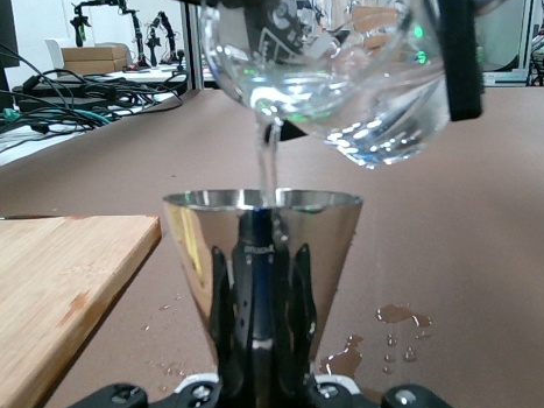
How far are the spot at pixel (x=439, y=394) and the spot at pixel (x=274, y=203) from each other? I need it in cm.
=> 12.4 centimetres or so.
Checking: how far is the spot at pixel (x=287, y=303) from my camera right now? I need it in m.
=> Estimated at 0.101 metres.
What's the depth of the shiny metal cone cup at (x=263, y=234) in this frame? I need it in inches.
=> Looks like 3.8 inches.
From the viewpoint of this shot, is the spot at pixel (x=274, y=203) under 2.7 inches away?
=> No
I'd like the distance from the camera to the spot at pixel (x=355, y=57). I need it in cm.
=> It's roughly 15.2 centimetres from the lens.
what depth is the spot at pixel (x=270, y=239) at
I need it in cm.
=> 9.7 centimetres or so.
